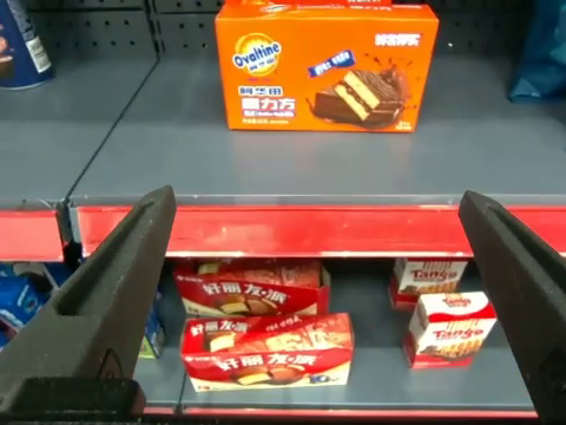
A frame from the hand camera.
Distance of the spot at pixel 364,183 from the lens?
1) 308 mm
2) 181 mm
1)

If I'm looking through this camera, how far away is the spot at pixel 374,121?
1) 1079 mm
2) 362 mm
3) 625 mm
2)

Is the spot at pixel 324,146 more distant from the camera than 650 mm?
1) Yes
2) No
2)

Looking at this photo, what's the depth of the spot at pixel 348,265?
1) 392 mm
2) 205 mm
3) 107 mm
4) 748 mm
4)

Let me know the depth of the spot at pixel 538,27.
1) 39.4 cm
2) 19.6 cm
1)

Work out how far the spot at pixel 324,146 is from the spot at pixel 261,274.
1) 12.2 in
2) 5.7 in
1)

